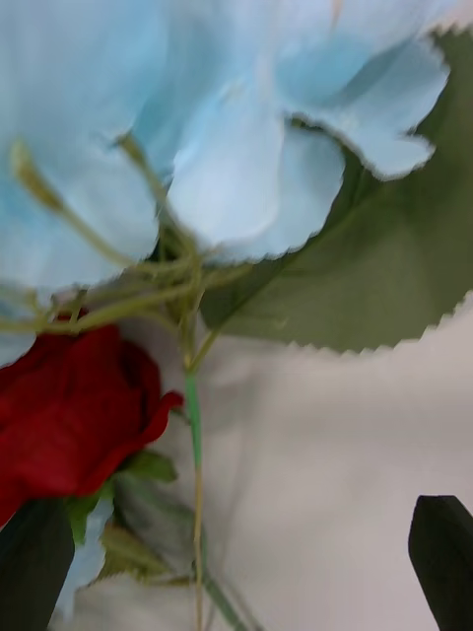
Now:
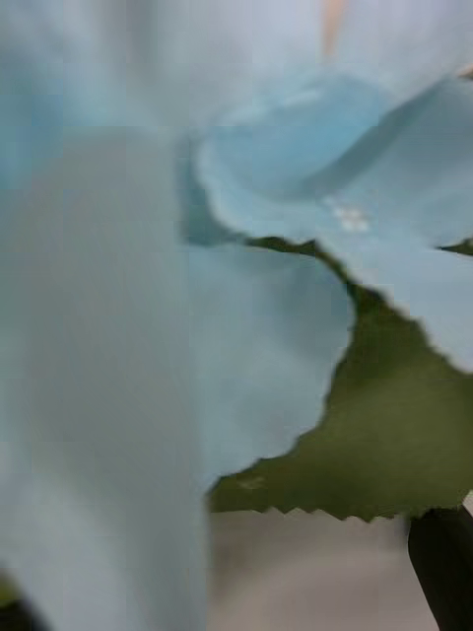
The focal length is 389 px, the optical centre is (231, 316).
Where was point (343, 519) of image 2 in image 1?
[338, 349]
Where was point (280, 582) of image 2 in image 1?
[291, 401]
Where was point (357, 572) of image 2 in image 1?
[346, 393]
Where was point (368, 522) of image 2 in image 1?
[355, 349]
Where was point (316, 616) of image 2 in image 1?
[315, 427]
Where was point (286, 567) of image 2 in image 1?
[296, 389]
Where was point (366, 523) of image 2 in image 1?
[354, 353]
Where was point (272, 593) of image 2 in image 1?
[285, 409]
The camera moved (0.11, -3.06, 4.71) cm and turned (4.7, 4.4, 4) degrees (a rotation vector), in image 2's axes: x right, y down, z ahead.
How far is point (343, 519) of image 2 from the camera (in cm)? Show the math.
Match in image 1: (338, 349)
Lens distortion: small
Without the rotation = (338, 349) rotated by (-4.7, -4.4, -4) degrees = (310, 374)
Shift in y = 374 - 519 = -145 px
Pixels from centre = 374 - 316 = 58 px
Depth = (focal length * move down - pixels from centre * move ahead) / shift = (389 * (-3.06) - 58 * 4.71) / (-145) = (-1190.34 - 273.18) / (-145) = -1463.52 / (-145) = 10.1 cm
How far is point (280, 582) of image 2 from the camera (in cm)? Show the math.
Match in image 1: (291, 401)
Lens distortion: small
Without the rotation = (291, 401) rotated by (-4.7, -4.4, -4) degrees = (269, 431)
Shift in y = 431 - 582 = -151 px
Pixels from centre = 431 - 316 = 115 px
Depth = (focal length * move down - pixels from centre * move ahead) / shift = (389 * (-3.06) - 115 * 4.71) / (-151) = (-1190.34 - 541.65) / (-151) = -1731.99 / (-151) = 11.5 cm
